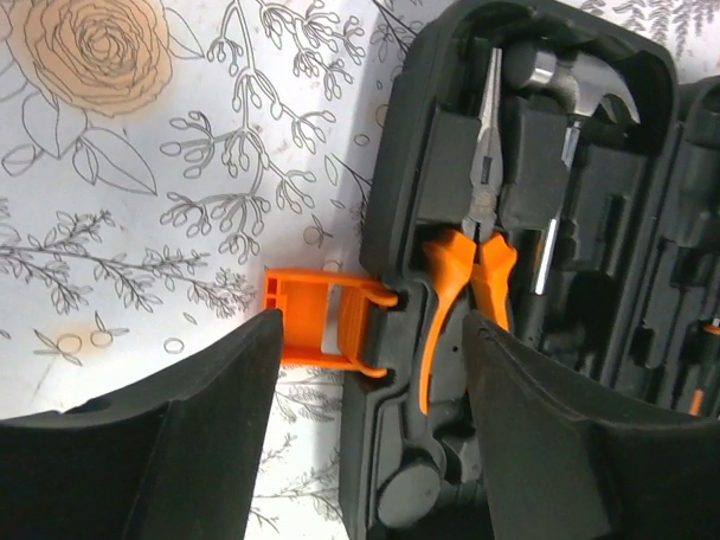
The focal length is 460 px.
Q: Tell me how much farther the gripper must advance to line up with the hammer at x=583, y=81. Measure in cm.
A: Approximately 9.8 cm.
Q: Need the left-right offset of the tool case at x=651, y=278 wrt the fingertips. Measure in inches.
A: Maybe 6.2 in right.
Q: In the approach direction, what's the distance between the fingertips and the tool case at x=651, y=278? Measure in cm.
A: Approximately 7.7 cm.
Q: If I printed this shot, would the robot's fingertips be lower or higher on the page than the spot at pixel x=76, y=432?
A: In the shot, the robot's fingertips appear higher than the spot at pixel x=76, y=432.
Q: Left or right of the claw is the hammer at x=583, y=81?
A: For the hammer at x=583, y=81, it's right.
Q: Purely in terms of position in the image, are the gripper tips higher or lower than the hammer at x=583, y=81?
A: In the image, the gripper tips appear lower than the hammer at x=583, y=81.
